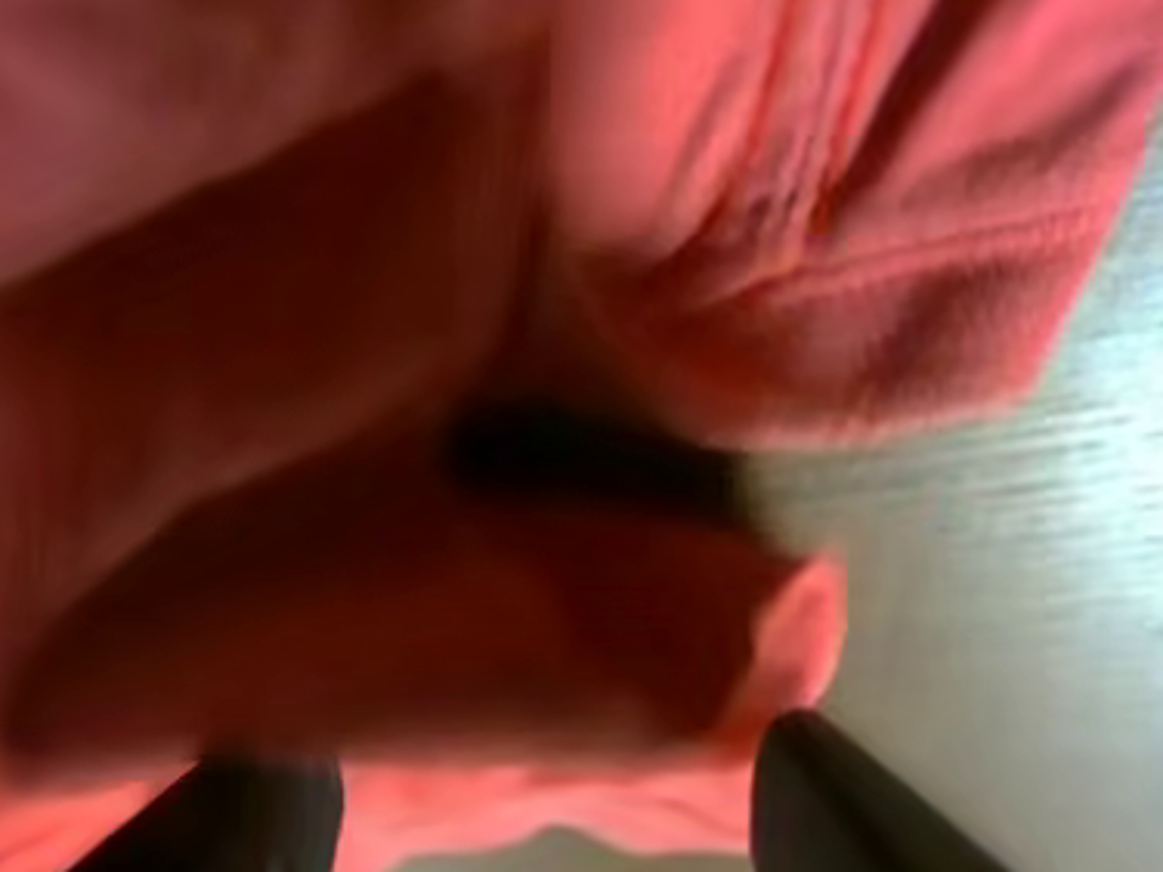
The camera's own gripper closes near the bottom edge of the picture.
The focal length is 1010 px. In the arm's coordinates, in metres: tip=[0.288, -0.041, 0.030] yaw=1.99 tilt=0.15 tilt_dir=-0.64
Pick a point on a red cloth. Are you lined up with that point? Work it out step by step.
Red cloth: pixel (26, 527)
Spot straight below the gripper: (566, 702)
Error right in the picture ≈ -0.067 m
Error up in the picture ≈ 0.014 m
Picture right, in the arm's axes = (cos(yaw), sin(yaw)) = (cos(1.99), sin(1.99)) = (-0.407, 0.913)
Picture up, in the arm's axes = (-sin(yaw), cos(yaw)) = (-0.913, -0.407)
Move = error right * picture right + error up * picture up = -0.067 * (-0.407, 0.913) + 0.014 * (-0.913, -0.407) = (0.014, -0.067) m
Target = tip + move = (0.288, -0.041) + (0.014, -0.067) = (0.302, -0.108) m
Distance to move = sqrt(0.014^2 + (-0.067)^2) = 0.068 m
Lined up (within 0.02 m)? 0.068 >= 0.02, so no
